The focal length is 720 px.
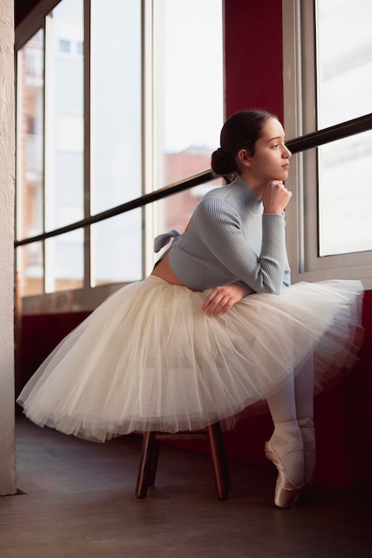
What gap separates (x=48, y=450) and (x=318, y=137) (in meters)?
1.65

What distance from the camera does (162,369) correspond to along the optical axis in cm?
171

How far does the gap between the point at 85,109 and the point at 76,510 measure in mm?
2773

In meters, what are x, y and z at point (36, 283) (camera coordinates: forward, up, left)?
(6.33, -0.04, 1.32)

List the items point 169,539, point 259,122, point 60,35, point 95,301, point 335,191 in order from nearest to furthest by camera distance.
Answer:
point 169,539 < point 259,122 < point 335,191 < point 95,301 < point 60,35

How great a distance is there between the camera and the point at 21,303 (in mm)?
4883

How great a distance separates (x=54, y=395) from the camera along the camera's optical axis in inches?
70.5

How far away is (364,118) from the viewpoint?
1.64m

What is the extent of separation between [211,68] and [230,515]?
1.91 meters

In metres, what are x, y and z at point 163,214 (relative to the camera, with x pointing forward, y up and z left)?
(3.41, 0.31, 0.11)

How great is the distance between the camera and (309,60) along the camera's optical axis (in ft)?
7.50

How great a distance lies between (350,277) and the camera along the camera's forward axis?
6.75 ft

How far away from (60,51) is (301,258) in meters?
3.16

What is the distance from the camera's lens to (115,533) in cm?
155

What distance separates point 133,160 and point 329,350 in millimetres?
2090

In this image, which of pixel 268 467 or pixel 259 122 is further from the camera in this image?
pixel 268 467

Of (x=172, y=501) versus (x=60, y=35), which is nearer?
(x=172, y=501)

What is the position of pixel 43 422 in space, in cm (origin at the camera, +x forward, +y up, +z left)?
(180, -36, 36)

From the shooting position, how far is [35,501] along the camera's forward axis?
1875mm

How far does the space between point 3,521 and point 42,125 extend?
3568 millimetres

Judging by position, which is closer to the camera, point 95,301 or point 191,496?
point 191,496

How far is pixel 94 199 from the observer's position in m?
4.00

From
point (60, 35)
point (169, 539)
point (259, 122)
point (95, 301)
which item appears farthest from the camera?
point (60, 35)
